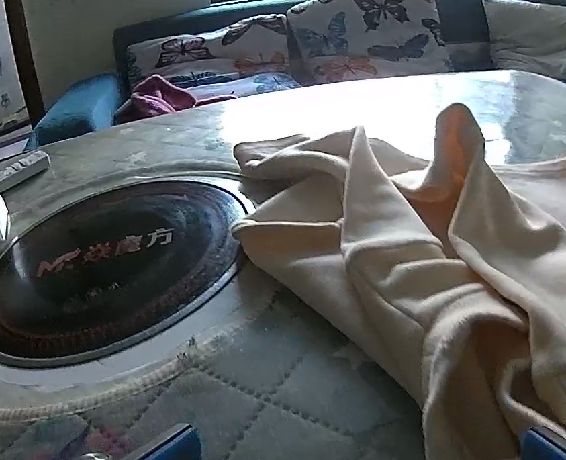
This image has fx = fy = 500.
[request] camera to the remote distance pls
In inches, please. Don't guess: give can't see it if it isn't shown.
[reply] 20.8
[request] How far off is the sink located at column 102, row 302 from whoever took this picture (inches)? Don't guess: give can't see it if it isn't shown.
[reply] can't see it
[request] Give a pixel on the dark round hob, and its distance along the optical axis in inches. Don't guess: give can't see it if it isn't shown.
[reply] column 105, row 266, 13.3 in
